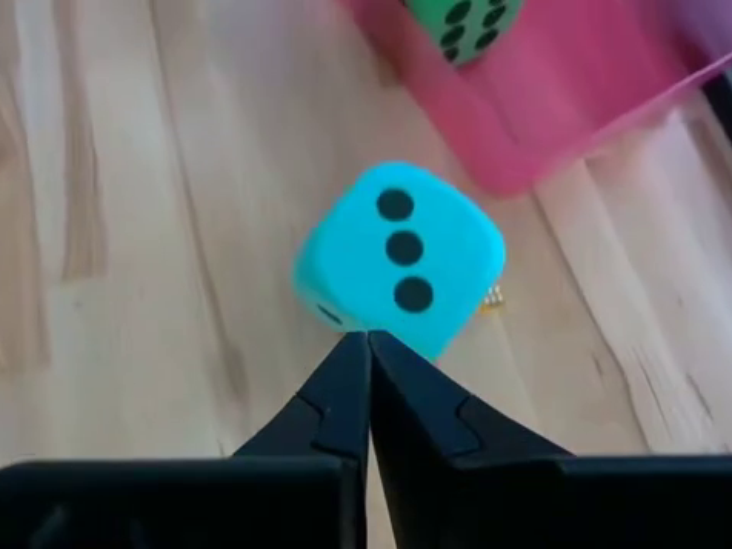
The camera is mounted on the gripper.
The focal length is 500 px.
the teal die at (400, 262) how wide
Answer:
7.9 cm.
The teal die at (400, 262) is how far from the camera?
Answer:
22.5 cm.
